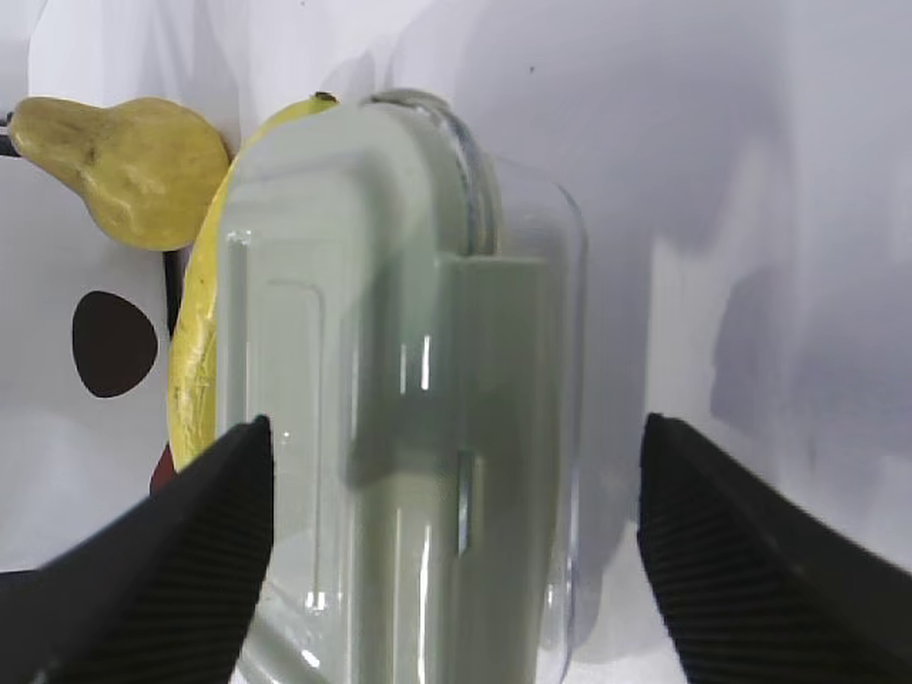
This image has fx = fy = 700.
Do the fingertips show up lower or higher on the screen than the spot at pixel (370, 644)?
higher
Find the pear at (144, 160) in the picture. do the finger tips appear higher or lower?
lower
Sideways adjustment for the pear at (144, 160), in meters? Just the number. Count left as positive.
+0.127
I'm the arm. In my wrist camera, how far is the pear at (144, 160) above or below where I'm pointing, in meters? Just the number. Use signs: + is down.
-0.009
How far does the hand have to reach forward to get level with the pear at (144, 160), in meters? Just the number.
0.205
